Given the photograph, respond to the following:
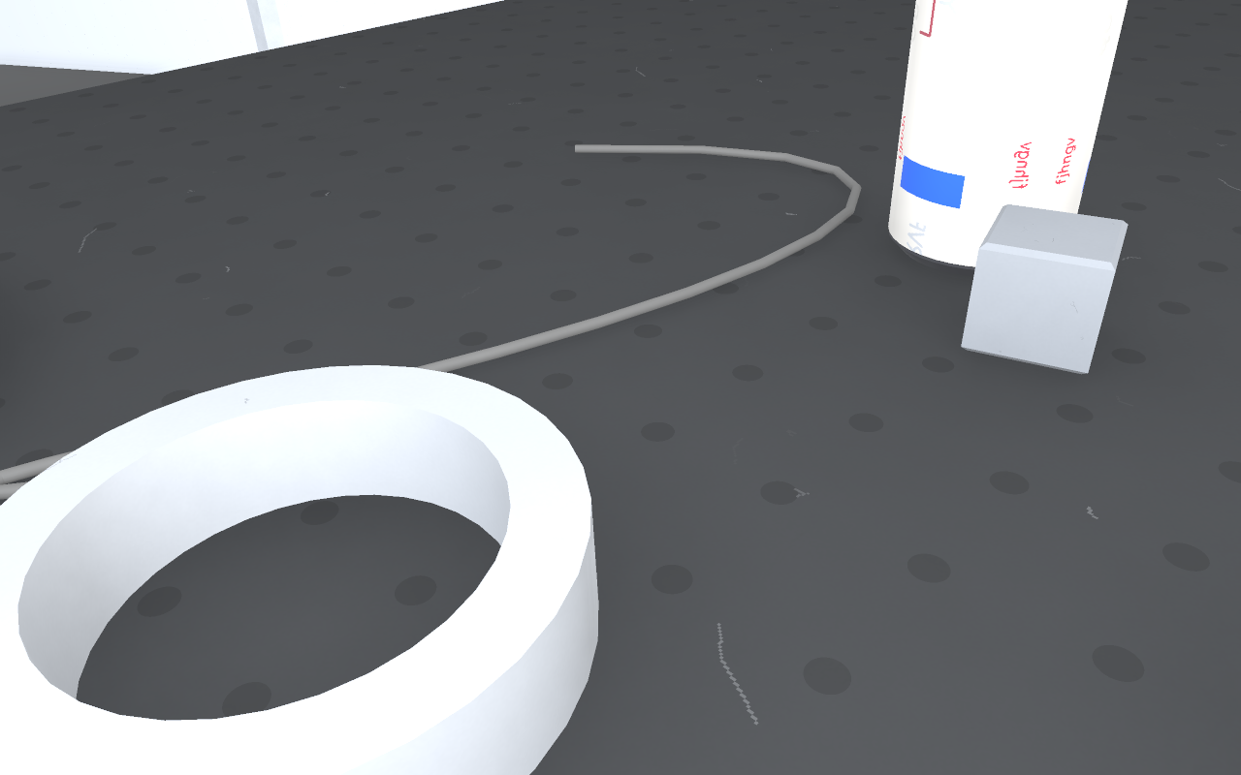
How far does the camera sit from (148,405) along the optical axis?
23.1 cm

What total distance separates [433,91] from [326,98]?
0.05 metres

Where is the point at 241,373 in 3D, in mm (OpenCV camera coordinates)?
(-99, -4, 243)

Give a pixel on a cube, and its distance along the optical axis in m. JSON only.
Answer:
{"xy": [1042, 287], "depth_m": 0.220}

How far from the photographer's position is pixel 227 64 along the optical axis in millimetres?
544

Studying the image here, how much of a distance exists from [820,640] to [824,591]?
0.47 inches

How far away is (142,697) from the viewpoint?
15.4 centimetres

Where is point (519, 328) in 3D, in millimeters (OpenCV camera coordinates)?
(-28, -16, 258)

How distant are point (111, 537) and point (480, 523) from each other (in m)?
0.07

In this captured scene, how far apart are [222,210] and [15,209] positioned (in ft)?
0.27

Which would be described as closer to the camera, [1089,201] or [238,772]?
[238,772]

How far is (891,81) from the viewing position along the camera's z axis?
0.46 metres

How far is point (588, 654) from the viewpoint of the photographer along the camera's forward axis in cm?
15.3

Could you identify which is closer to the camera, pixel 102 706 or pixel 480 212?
pixel 102 706

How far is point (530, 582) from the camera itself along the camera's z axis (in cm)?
14.0

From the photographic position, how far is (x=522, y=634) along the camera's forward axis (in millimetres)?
131

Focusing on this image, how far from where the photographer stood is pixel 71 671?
6.12 inches

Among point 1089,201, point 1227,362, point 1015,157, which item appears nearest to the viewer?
point 1227,362
